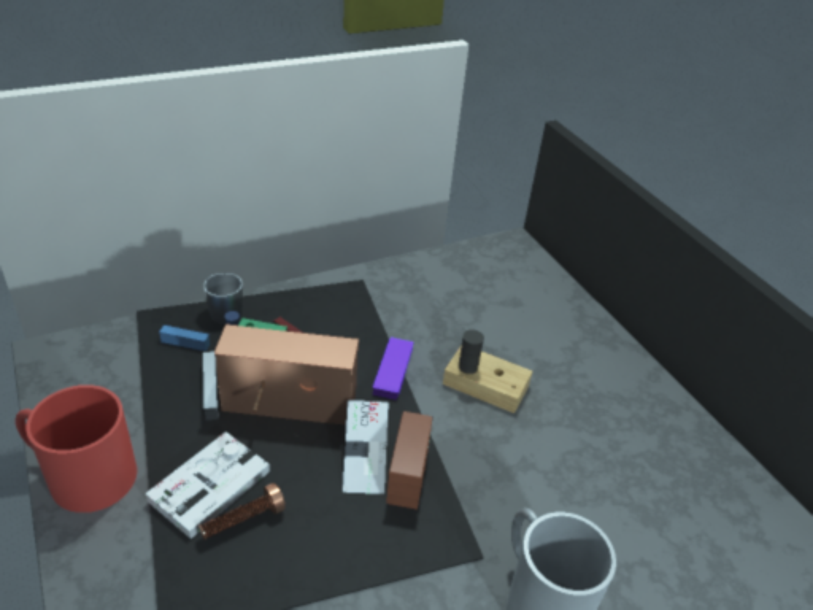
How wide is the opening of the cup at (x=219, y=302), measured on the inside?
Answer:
4.7 cm
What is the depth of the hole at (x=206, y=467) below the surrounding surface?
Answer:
0.3 cm
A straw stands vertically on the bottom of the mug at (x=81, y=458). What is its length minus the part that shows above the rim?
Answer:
8.9 cm
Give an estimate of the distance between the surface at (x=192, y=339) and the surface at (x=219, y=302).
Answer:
5.9 cm
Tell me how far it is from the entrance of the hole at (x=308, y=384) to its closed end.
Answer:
0.3 cm
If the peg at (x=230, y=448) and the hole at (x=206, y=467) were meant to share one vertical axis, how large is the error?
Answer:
3.2 cm
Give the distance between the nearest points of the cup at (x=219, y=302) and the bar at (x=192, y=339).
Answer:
3.9 cm
